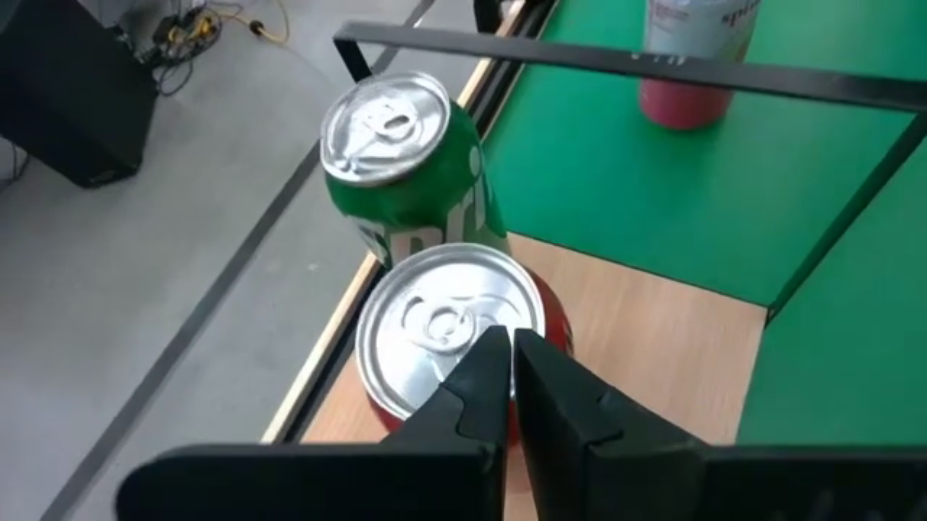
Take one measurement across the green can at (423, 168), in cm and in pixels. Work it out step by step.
Actual size ≈ 6.0 cm
Edge pixels: (331, 194), (481, 152)
Size in the image = √((481 − 331)² + (194 − 152)²) = 156 px
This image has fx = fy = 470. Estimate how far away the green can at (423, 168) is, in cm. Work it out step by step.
Distance from the camera = focal length × actual size ÷ size in the image = 470 × 6.0 ÷ 156 = 18.1 cm
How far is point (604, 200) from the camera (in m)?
0.332
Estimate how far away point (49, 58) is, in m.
1.625
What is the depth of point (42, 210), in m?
1.904
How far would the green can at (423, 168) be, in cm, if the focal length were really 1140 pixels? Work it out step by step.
Distance from the camera = focal length × actual size ÷ size in the image = 1140 × 6.0 ÷ 156 = 43.8 cm
